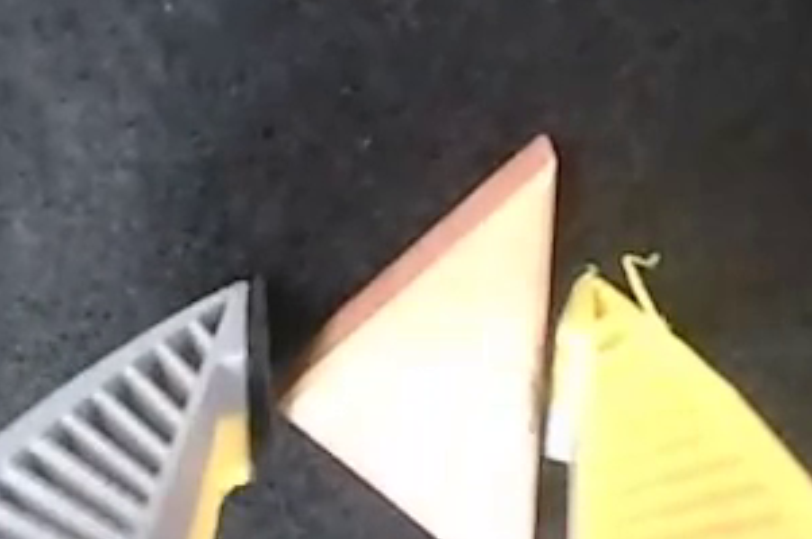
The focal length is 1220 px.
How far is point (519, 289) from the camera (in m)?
0.108
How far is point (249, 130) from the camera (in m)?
0.106
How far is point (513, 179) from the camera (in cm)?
10.6
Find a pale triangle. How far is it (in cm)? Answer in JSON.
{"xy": [435, 397], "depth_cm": 11.2}
